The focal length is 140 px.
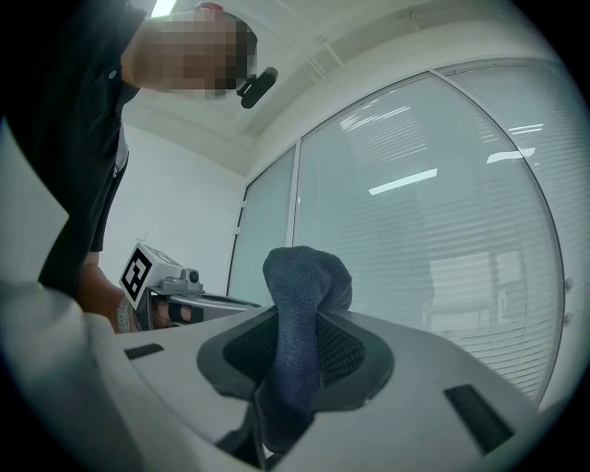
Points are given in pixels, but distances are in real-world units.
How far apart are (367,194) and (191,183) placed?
1.58 meters

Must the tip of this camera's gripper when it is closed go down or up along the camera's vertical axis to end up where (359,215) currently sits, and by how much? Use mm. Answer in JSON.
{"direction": "up", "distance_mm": 132}

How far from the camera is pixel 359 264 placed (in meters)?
0.47

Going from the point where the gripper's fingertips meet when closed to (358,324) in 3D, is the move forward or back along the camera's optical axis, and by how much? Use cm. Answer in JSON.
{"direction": "back", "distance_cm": 4.0}

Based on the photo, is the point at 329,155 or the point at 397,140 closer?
the point at 397,140

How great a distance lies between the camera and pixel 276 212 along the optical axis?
3.163ft

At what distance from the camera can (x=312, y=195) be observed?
74.7cm

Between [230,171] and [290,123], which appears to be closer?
[290,123]

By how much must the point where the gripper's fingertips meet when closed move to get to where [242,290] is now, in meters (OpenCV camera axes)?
(-0.428, 0.401, 0.941)

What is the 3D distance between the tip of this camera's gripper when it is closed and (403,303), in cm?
42.9

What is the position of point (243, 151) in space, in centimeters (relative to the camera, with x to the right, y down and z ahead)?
(-77.7, -123.7, 180.9)

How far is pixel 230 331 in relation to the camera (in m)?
0.06

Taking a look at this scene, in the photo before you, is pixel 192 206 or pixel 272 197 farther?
pixel 192 206

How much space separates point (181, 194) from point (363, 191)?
1.55 m

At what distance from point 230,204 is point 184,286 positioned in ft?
4.94

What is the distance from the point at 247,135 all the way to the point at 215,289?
2226 millimetres

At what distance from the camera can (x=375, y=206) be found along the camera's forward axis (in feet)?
1.57

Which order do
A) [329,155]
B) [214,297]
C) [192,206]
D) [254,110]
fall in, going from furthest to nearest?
[254,110]
[192,206]
[329,155]
[214,297]

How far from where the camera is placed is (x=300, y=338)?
86 mm

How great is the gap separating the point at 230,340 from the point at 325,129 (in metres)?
1.12

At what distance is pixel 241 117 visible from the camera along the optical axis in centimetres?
156.4

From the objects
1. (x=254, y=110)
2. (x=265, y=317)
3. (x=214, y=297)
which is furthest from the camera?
(x=254, y=110)

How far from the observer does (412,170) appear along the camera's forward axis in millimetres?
391

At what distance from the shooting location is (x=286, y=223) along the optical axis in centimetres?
84.3

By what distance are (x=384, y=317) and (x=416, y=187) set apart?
0.44 metres

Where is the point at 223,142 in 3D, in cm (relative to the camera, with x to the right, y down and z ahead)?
(-100.7, -128.4, 158.8)

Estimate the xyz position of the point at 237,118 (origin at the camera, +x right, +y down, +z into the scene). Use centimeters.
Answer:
(-85.8, -169.8, 158.2)
